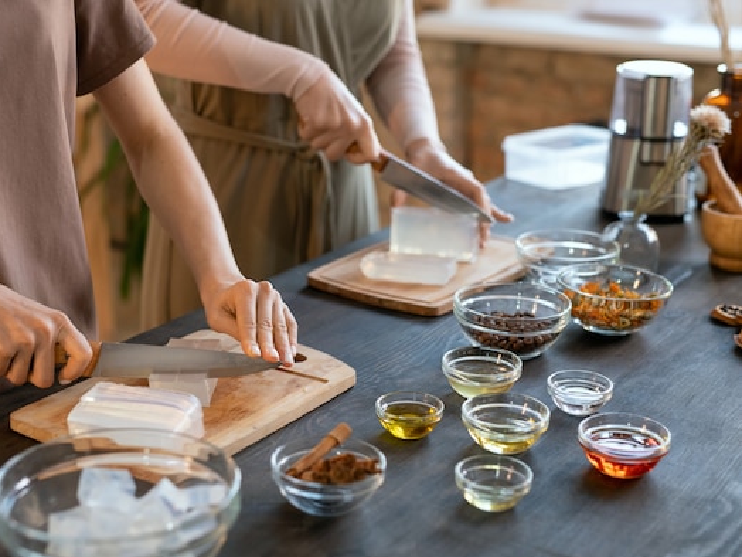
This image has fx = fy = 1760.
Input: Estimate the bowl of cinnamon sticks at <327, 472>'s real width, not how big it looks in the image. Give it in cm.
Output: Around 10 cm.
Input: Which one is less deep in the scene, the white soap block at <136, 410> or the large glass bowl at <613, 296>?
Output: The white soap block.
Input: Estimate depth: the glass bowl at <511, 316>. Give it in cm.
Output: Around 189 cm.
